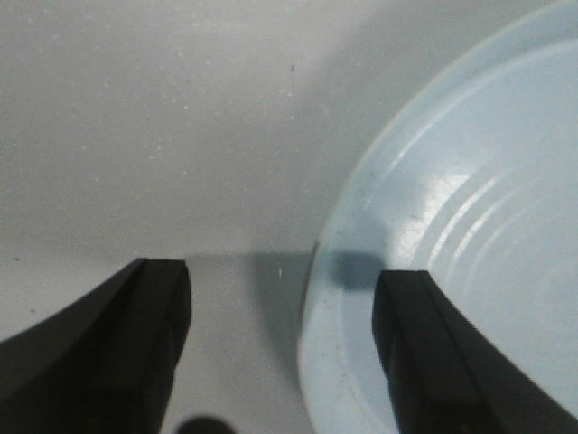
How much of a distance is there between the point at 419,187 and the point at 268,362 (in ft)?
0.241

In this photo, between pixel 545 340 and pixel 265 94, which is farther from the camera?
pixel 545 340

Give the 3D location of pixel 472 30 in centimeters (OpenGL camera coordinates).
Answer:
(4.9, 4.4, -11.9)

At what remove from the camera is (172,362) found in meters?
0.092

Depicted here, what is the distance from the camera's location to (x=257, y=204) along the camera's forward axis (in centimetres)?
12.9

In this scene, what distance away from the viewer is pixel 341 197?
130 mm

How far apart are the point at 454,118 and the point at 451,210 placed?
27mm

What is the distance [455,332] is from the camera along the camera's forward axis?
3.48 inches

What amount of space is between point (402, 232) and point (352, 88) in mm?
46

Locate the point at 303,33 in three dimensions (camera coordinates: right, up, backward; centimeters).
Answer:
(0.4, 4.3, -11.6)

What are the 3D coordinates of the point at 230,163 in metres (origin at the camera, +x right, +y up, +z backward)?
(-0.017, 0.010, -0.125)

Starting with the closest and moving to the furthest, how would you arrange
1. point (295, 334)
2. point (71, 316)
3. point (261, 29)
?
1. point (71, 316)
2. point (261, 29)
3. point (295, 334)

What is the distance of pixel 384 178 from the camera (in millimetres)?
129

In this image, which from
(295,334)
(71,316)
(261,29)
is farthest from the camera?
(295,334)

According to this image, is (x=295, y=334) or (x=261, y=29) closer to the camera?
(x=261, y=29)

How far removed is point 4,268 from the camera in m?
0.130

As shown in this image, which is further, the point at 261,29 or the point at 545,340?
the point at 545,340

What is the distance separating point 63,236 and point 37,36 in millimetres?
54

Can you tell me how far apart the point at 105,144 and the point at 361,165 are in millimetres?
71

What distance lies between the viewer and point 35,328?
0.254 ft

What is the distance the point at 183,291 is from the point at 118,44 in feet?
0.213

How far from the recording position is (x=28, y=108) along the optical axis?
0.385 feet

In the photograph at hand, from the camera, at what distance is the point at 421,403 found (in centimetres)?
7.4
